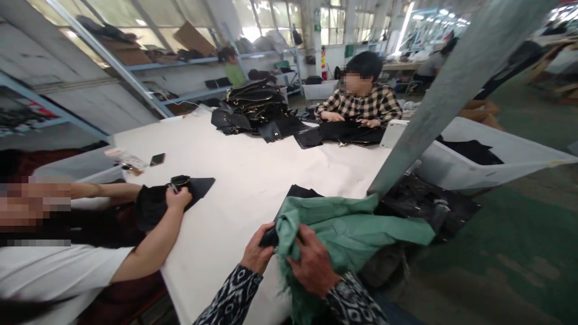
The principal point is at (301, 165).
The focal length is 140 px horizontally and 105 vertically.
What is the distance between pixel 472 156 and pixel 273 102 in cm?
161.1

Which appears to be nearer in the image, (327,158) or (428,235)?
(428,235)

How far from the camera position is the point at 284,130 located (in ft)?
3.38

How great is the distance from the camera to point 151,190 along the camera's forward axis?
60.7cm

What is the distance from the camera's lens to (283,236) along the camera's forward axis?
25.8 cm

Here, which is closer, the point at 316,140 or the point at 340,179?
the point at 340,179

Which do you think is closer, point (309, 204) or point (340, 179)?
point (309, 204)

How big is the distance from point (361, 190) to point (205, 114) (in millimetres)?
2114

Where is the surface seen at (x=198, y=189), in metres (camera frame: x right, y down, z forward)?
(-0.509, 0.160, 0.692)

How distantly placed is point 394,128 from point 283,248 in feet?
1.26

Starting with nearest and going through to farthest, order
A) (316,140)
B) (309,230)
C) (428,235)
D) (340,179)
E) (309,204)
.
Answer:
1. (309,230)
2. (309,204)
3. (428,235)
4. (340,179)
5. (316,140)

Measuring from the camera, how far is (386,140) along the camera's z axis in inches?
13.67

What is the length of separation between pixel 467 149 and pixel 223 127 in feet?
6.59

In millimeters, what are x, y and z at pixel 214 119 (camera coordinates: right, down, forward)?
(-741, -522, 1195)

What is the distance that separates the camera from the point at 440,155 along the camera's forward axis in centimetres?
84.3

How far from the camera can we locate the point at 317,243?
290 millimetres

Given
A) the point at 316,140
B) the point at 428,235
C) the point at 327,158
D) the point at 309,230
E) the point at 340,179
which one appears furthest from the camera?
the point at 316,140

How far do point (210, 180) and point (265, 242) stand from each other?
59.4cm

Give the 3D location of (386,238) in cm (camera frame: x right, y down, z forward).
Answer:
(21.5, 24.6, 35.3)

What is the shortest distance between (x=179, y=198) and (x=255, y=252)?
522 millimetres

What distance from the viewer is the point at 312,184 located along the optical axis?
61.3 cm

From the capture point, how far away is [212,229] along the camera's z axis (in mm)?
564

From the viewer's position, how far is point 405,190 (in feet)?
2.27
